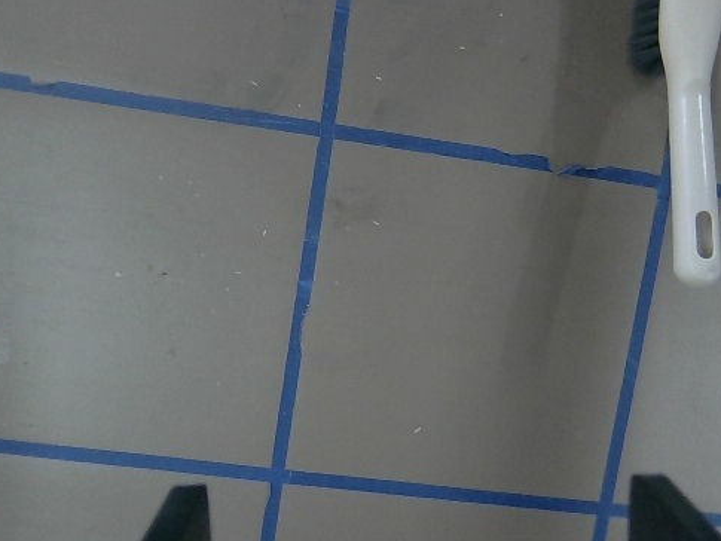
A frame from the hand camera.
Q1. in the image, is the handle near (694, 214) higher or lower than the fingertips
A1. In the image, the handle near (694, 214) appears higher than the fingertips.

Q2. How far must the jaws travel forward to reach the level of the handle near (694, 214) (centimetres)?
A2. Roughly 24.2 centimetres ahead of the tips.

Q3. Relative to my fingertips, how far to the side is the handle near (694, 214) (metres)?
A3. Best guess: 0.176 metres to the right.

